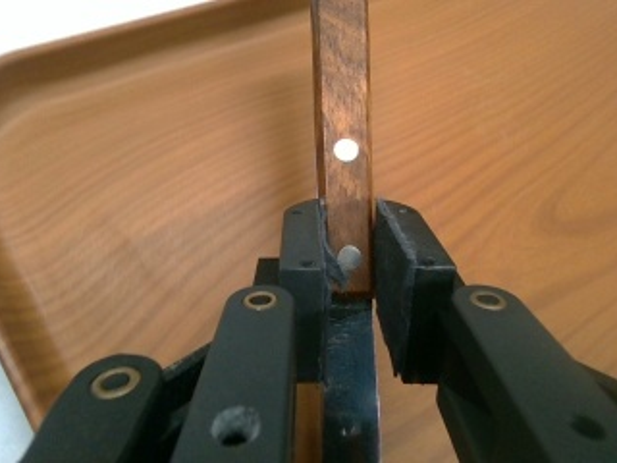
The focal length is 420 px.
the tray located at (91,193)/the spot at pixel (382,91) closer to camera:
the tray located at (91,193)
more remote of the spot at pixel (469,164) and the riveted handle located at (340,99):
the spot at pixel (469,164)
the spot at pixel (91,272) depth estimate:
111 millimeters
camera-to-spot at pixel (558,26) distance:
205 millimeters
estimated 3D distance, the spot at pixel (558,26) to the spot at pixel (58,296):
242 millimeters
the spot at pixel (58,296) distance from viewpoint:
107 millimeters
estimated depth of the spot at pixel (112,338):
108 millimeters
